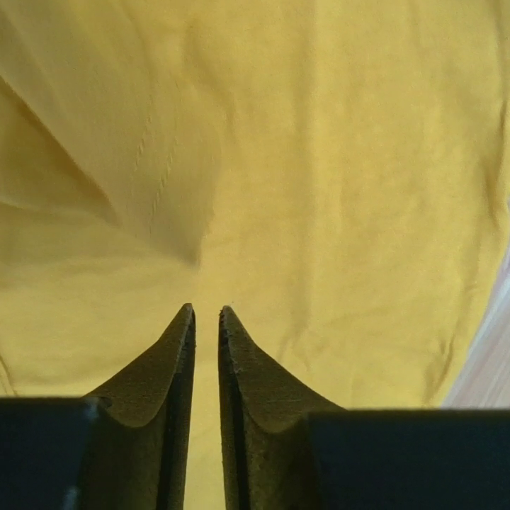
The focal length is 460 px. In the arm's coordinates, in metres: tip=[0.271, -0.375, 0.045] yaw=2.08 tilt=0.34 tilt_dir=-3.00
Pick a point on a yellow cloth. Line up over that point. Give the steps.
Yellow cloth: at (47, 167)
Spot straight below the gripper: (196, 261)
Gap right in the picture ≈ -0.048 m
Gap up in the picture ≈ 0.041 m
Picture right, in the arm's axes = (cos(yaw), sin(yaw)) = (cos(2.08), sin(2.08)) = (-0.487, 0.873)
Picture up, in the arm's axes = (-sin(yaw), cos(yaw)) = (-0.873, -0.487)
Move = gap right × picture right + gap up × picture up = -0.048 × (-0.487, 0.873) + 0.041 × (-0.873, -0.487) = (-0.012, -0.062) m
Target = tip + move = (0.271, -0.375) + (-0.012, -0.062) = (0.259, -0.437) m
Length of the move = √((-0.012)² + (-0.062)²) = 0.063 m
Lined up before moving (within 0.02 m)? 0.063 ≥ 0.02, so no
